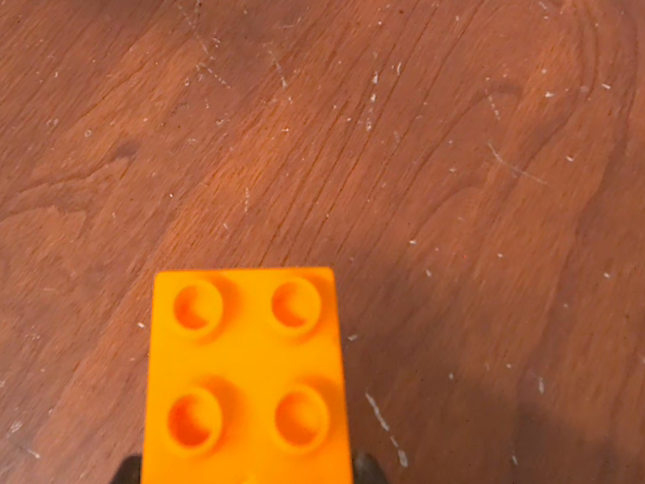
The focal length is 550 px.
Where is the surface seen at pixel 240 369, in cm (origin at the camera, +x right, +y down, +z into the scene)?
(-1.4, 1.8, 9.0)

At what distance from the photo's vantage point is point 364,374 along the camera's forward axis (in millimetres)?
153

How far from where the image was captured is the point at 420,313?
159 mm

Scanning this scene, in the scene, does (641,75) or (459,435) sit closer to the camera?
(459,435)

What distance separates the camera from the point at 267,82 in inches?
7.54

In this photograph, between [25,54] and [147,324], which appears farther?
[25,54]

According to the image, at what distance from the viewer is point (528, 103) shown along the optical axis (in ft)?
0.599

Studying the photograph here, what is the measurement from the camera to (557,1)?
197 mm

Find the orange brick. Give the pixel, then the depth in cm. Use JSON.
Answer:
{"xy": [245, 375], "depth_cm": 9.0}

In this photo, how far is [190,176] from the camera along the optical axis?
0.179 metres

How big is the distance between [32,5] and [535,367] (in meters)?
0.224

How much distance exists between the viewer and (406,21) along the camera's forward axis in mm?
198

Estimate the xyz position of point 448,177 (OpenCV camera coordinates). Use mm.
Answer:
(37, -19, 174)

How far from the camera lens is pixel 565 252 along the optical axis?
16.3cm

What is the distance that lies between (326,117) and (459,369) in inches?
3.27

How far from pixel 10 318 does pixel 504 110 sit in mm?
166

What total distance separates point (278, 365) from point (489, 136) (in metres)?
0.117

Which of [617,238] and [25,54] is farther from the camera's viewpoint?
[25,54]
